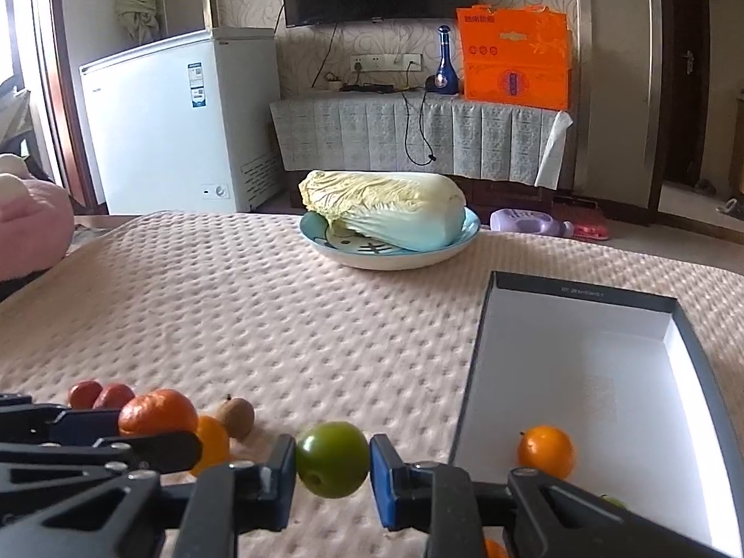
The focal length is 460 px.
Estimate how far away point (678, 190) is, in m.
2.272
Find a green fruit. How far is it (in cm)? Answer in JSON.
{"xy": [330, 453], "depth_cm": 13.2}
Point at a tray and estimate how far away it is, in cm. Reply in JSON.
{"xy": [604, 364], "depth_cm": 30.7}
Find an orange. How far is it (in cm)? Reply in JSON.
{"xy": [545, 448], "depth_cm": 21.9}
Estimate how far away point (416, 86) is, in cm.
190.3
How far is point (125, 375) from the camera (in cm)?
35.3
